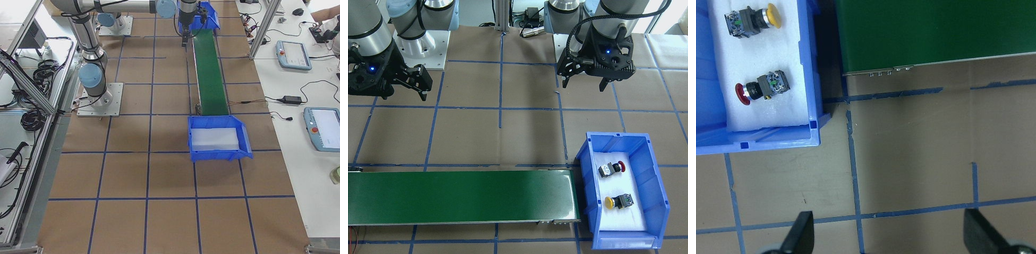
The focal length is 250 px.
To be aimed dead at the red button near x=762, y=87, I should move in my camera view up.
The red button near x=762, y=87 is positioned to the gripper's left.
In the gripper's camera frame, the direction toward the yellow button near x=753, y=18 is up.
